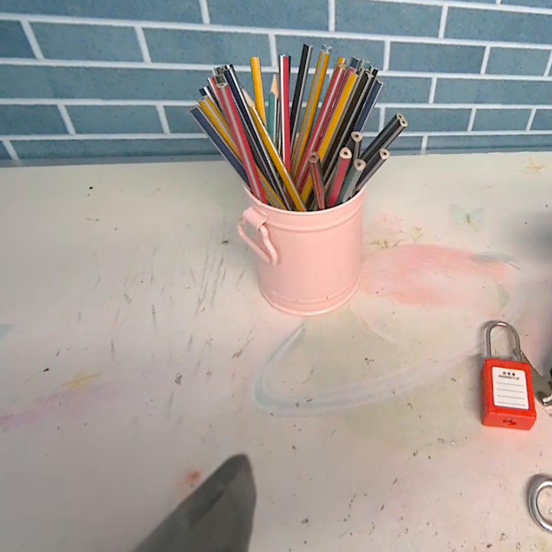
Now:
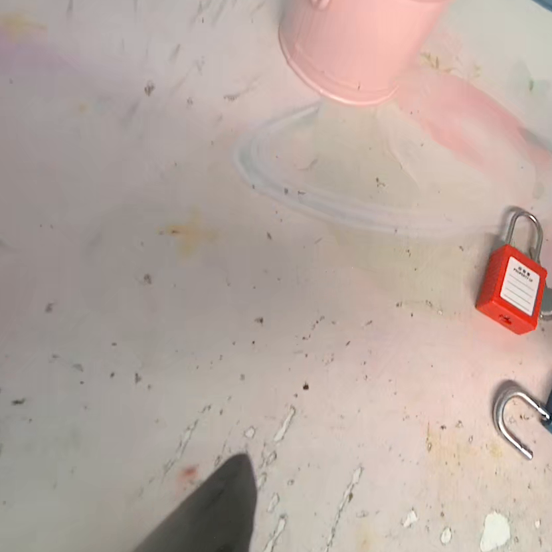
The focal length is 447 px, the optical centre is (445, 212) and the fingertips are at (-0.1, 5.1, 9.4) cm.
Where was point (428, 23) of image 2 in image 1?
[355, 230]
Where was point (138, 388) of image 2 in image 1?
out of view
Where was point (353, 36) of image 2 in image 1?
[305, 268]
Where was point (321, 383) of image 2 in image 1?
out of view
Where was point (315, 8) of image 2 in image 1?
[272, 265]
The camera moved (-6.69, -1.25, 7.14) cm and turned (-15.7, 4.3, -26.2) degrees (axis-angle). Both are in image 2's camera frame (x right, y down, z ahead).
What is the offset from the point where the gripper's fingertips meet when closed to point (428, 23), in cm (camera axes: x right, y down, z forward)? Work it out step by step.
In image 1: (355, 230)
Lens distortion: small
With the camera's turn undone = (355, 230) rotated by (15.7, -4.3, 26.2) degrees = (346, 56)
Shift in x = 346 − 428 = -82 px
Pixels from centre = 346 − 445 = -99 px
Depth = (focal length × move right − pixels from centre × move ahead) / shift = (447 × (-6.69) − (-99) × 7.14) / (-82) = (-2990.43 − (-706.86)) / (-82) = -2283.57 / (-82) = 27.8 cm
Right of the camera ≈ -1.1 cm
Down from the camera ≈ -11.0 cm
Offset = (right, down, depth) − fingertips = (-1.1, -11.0, 27.8) − (-0.1, 5.1, 9.4) = (-1.0, -16.1, 18.4) cm
Is that point where the fingertips would close? no
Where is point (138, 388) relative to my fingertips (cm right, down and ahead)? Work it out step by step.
In image 1: out of view, so can't triangulate
Estimated depth ≈ 20.5 cm
Right of the camera ≈ -14.1 cm
Down from the camera ≈ 7.5 cm
Offset = (right, down, depth) − fingertips = (-14.1, 7.5, 20.5) − (-0.1, 5.1, 9.4) = (-14.0, 2.4, 11.1) cm
Is that point where the fingertips would close? no
